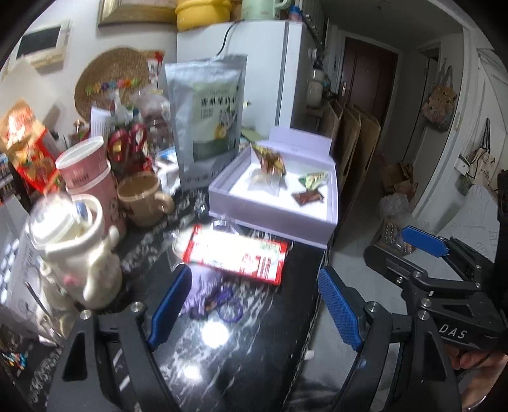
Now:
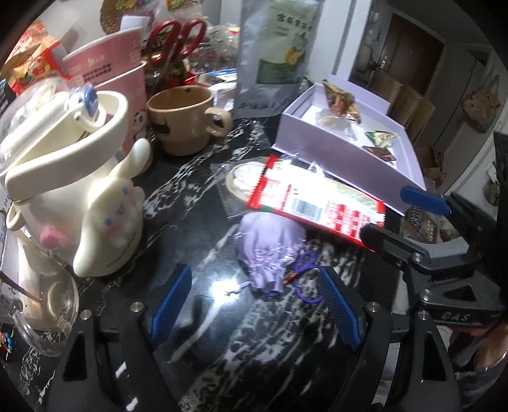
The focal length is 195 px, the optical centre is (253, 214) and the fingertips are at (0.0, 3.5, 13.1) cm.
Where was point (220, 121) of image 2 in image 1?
[165, 204]
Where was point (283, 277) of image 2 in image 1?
[204, 305]
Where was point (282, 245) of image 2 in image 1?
[200, 284]
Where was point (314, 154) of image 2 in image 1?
[237, 214]
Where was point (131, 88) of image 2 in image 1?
[104, 188]
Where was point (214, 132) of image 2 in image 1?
[163, 210]
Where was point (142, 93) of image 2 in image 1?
[111, 188]
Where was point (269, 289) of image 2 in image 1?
[196, 313]
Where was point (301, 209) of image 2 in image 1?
[215, 260]
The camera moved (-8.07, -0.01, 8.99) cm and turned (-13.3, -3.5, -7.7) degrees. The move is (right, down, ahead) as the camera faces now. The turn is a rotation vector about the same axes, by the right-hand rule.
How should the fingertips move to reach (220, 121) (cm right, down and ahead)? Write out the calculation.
Same point in image 1: (165, 204)
Lens distortion: too large to triangulate
Depth by eye ≈ 23.8 cm
Right of the camera ≈ -4.4 cm
Down from the camera ≈ -12.5 cm
Offset = (right, down, depth) - fingertips = (-4.4, -12.5, 23.8) - (0.0, 3.5, 13.1) = (-4.4, -16.0, 10.7) cm
If I closed now, would that point be between the fingertips? no
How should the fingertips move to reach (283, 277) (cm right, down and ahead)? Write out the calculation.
Same point in image 1: (204, 305)
Lens distortion: too large to triangulate
Depth by eye ≈ 14.7 cm
Right of the camera ≈ 2.4 cm
Down from the camera ≈ 5.0 cm
Offset = (right, down, depth) - fingertips = (2.4, 5.0, 14.7) - (0.0, 3.5, 13.1) = (2.4, 1.5, 1.6) cm
If I closed now, would that point be between the fingertips? no
